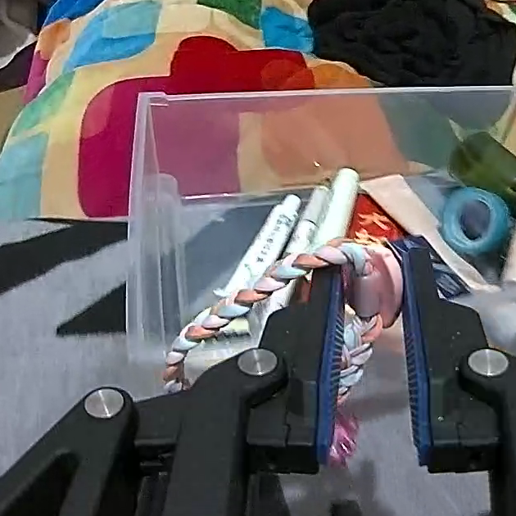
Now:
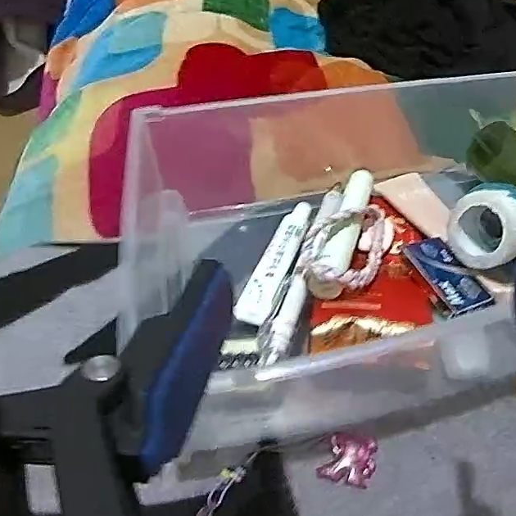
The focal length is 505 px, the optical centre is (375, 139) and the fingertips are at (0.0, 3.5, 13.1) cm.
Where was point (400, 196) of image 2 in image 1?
[384, 196]
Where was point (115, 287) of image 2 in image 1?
[110, 263]
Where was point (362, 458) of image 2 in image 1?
[342, 436]
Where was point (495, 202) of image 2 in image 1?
[475, 205]
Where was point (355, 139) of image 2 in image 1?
[342, 139]
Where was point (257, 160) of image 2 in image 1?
[244, 153]
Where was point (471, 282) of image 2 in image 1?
[451, 279]
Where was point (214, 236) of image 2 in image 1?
[206, 221]
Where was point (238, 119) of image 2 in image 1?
[231, 111]
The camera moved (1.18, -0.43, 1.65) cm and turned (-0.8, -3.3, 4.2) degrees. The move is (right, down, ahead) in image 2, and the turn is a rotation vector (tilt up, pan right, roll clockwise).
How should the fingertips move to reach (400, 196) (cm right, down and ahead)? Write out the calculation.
Match in image 1: (384, 196)
Lens distortion: small
Corrected for the turn = (384, 196) rotated by (0.8, 3.3, -4.2) degrees = (417, 187)
Parallax in x = 417 − 400 = 17 px
Pixels from centre = 417 − 375 = 42 px
Depth = (focal length × move right − pixels from centre × move ahead) / parallax = (505 × 1.18 − 42 × 1.65) / 17 = (595.9 − 69.3) / 17 = 526.6 / 17 = 31.0 cm
Right of the camera = (x − centre x) × depth / focal length = (400 − 375) × 31.0 / 505 = 1.5 cm
Down from the camera = (y − centre y) × depth / focal length = (196 − 139) × 31.0 / 505 = 3.5 cm
From the fingertips = (right, down, depth) − fingertips = (1.5, 3.5, 31.0) − (0.0, 3.5, 13.1) = (1.5, 0.0, 17.9) cm
Between the fingers? no
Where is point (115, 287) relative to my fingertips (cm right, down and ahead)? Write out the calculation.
Match in image 1: (110, 263)
Lens distortion: noticeable, but triangulation still works here
Corrected for the turn = (110, 263) rotated by (0.8, 3.3, -4.2) degrees = (156, 270)
Parallax in x = 156 − 115 = 41 px
Pixels from centre = 156 − 375 = -219 px
Depth = (focal length × move right − pixels from centre × move ahead) / parallax = (505 × 1.18 − (-219) × 1.65) / 41 = (595.9 − (-361.35)) / 41 = 957.25 / 41 = 23.3 cm
Right of the camera ≈ -13.8 cm
Down from the camera ≈ 7.9 cm
From the fingertips = (right, down, depth) − fingertips = (-13.8, 7.9, 23.3) − (0.0, 3.5, 13.1) = (-13.8, 4.4, 10.2) cm
Between the fingers? no
